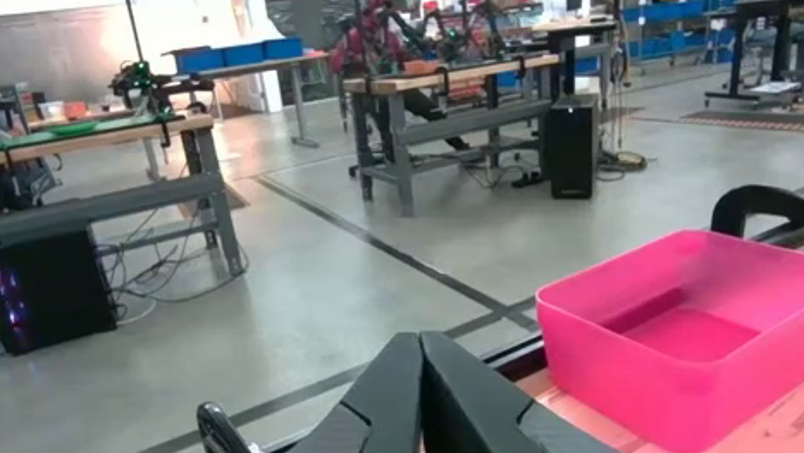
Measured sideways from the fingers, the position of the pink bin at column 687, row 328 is 9.3 in to the right.
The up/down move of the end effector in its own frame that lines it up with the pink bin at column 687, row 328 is 5.6 in down.
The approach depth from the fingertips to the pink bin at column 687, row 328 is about 11.7 in.
